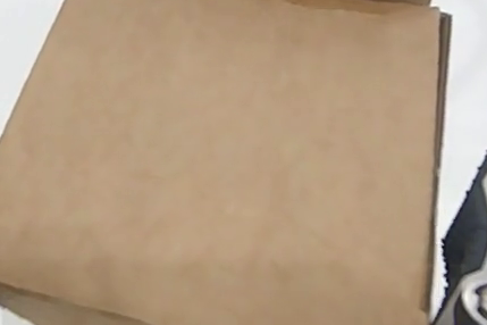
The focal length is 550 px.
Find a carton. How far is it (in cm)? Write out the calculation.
Location: (208, 185)
Opposite edges: (17, 101), (436, 180)
Size in pixels = sqrt((436 - 17)**2 + (180 - 101)**2) = 426 px
True size ~ 8.0 cm
Distance = focal length * true size / size in pixels = 550 * 8.0 / 426 = 10.3 cm
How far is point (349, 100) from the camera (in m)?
0.106
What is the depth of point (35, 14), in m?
0.219
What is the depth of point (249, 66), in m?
0.110
